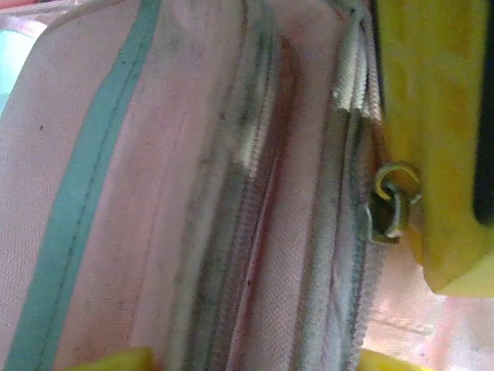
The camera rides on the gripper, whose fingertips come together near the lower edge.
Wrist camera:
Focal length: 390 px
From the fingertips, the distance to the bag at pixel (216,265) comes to 2.8 cm.
